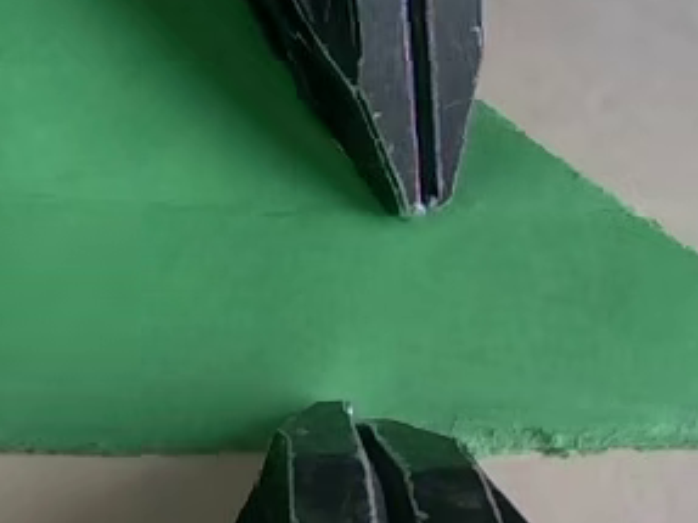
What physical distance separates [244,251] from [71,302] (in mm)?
21

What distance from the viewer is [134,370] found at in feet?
0.34

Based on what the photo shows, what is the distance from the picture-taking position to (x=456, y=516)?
7.3 centimetres

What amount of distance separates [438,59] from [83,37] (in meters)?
0.05

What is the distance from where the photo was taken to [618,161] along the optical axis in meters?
0.13

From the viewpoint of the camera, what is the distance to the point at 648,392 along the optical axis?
112mm

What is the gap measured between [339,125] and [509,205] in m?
0.02

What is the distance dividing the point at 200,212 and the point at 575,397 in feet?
0.16

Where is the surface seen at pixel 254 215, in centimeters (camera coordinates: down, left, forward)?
(-0.6, 1.2, 11.7)

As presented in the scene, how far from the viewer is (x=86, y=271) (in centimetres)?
10.9

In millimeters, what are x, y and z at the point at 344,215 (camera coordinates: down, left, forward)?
(-6, 1, 118)

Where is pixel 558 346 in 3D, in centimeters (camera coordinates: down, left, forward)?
(1.0, -2.4, 11.3)

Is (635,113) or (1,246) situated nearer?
(1,246)

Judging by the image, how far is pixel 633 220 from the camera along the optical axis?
12.5 centimetres

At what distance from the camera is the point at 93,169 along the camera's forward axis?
0.379 feet

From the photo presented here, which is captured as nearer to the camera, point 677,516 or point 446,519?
point 446,519

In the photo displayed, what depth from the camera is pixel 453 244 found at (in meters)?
0.12

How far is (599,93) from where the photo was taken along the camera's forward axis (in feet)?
0.45

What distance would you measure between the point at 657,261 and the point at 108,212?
6.8cm

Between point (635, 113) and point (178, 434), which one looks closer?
point (178, 434)

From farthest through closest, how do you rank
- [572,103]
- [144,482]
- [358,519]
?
[572,103] → [144,482] → [358,519]

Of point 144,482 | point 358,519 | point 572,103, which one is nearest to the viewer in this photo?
point 358,519

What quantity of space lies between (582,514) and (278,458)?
0.138 feet
